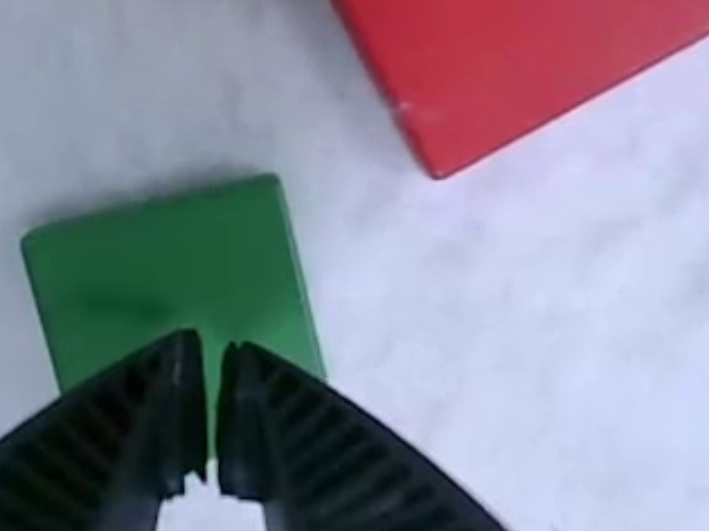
Under 8 centimetres from the camera, the spot at x=322, y=75? True or false? false
Give me the range from the camera to the green square near x=167, y=280. I need it in cm. A rough figure will do. 13 centimetres
depth of the spot at x=311, y=419
I need it in cm. A rough figure will do. 11 centimetres
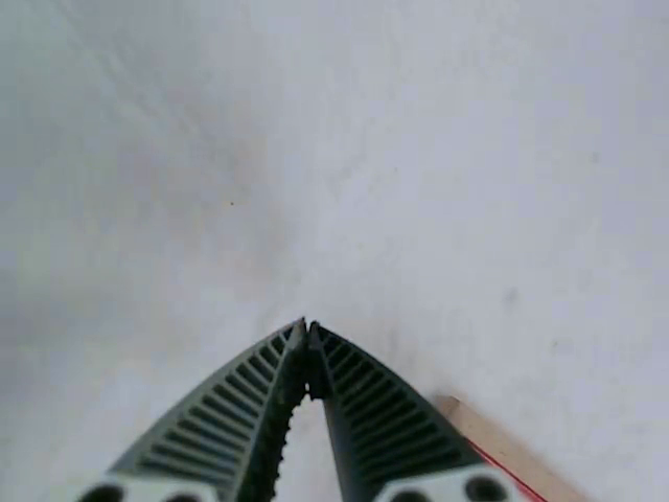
Under 9.2 centimetres from the camera, the spot at x=558, y=295? True or false? false
Give me the range from the camera to the white desk near x=314, y=157. I need it in cm. A rough figure will do. 18 centimetres
depth of the spot at x=563, y=304
I need it in cm. A rough figure will do. 20 centimetres
